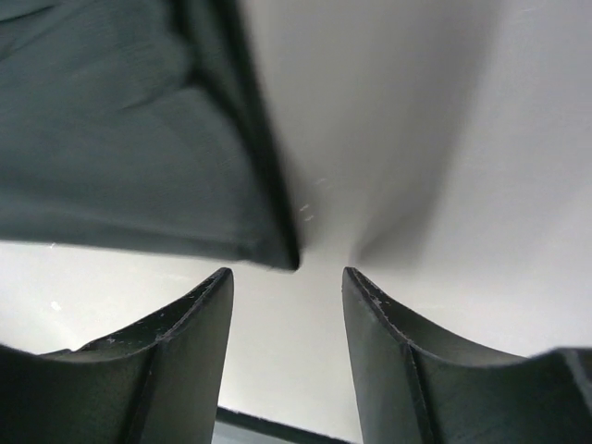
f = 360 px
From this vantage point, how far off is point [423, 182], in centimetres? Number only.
12.0
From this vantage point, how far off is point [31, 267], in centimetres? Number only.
24.4
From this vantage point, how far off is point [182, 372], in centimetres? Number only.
8.0
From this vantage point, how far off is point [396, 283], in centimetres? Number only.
15.5
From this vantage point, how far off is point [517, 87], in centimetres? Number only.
9.4
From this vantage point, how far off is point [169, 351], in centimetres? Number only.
7.2
